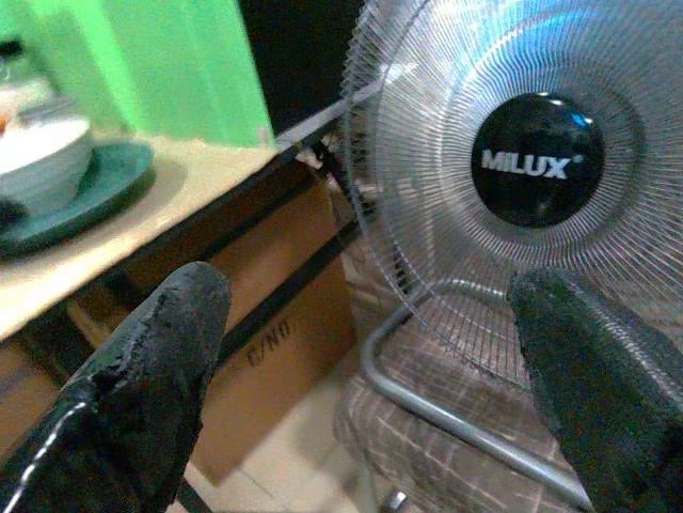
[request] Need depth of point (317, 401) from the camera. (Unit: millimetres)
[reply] 960 millimetres
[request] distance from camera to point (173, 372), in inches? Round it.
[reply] 3 inches
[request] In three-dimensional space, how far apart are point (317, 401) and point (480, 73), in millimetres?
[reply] 818 millimetres
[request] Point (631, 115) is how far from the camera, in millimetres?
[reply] 240 millimetres
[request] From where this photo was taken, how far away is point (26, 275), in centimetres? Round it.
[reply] 35 centimetres
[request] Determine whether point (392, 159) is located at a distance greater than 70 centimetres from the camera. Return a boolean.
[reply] false
